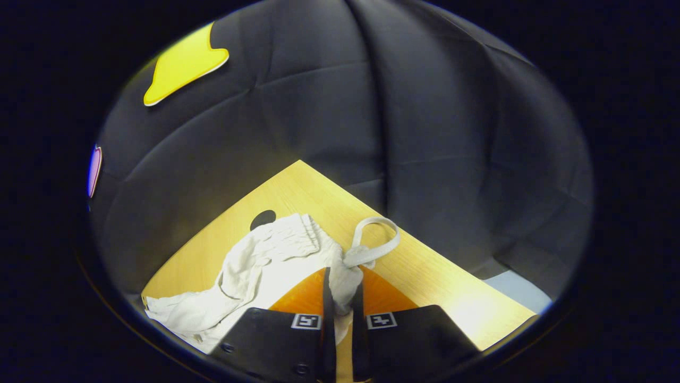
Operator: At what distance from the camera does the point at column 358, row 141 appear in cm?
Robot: 38.5 cm
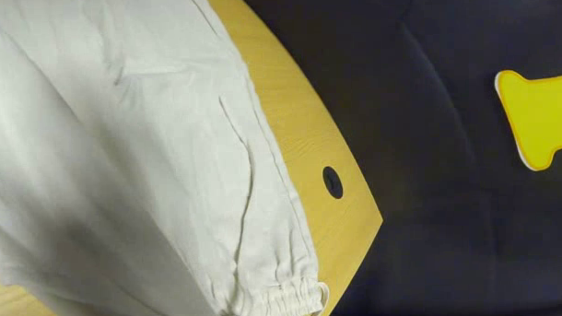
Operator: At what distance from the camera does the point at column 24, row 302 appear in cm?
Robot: 11.4 cm
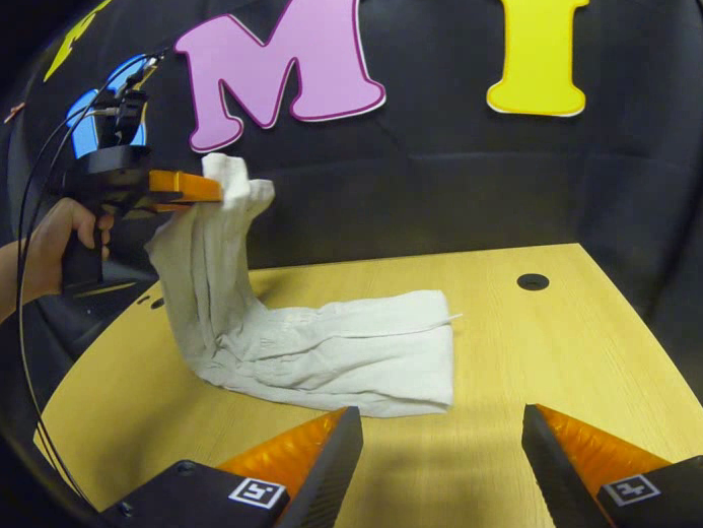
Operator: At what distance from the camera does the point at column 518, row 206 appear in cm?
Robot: 51.1 cm
